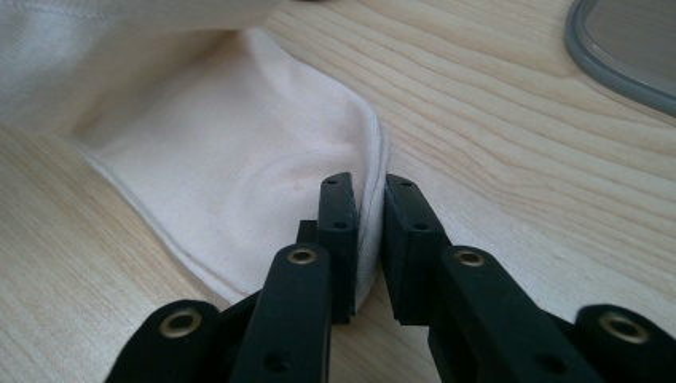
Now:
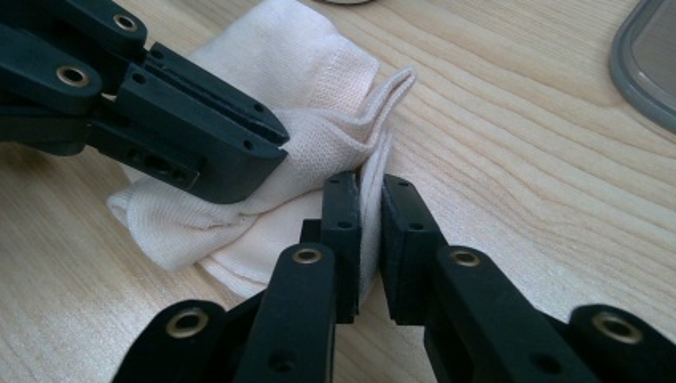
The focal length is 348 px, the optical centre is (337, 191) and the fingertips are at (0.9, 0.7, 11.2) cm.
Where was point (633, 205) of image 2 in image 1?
[591, 164]
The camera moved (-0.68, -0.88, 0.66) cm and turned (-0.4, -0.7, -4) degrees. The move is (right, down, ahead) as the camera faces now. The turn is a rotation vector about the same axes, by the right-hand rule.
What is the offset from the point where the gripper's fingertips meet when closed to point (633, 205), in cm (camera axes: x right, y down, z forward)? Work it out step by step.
Match in image 1: (591, 164)
Lens distortion: small
Without the rotation = (591, 164) rotated by (0.4, 0.7, 4) degrees = (599, 179)
Shift in x = 599 − 633 = -34 px
Pixels from centre = 599 − 337 = 262 px
Depth = (focal length × move right − pixels from centre × move ahead) ÷ shift = (348 × (-0.68) − 262 × 0.66) ÷ (-34) = (-236.64 − 172.92) ÷ (-34) = -409.56 ÷ (-34) = 12.0 cm
Right of the camera = (x − centre x) × depth ÷ focal length = (633 − 337) × 12.0 ÷ 348 = 10.2 cm
Down from the camera = (y − centre y) × depth ÷ focal length = (205 − 191) × 12.0 ÷ 348 = 0.5 cm
Offset = (right, down, depth) − fingertips = (10.2, 0.5, 12.0) − (0.9, 0.7, 11.2) = (9.3, -0.2, 0.8) cm
Between the fingers? no
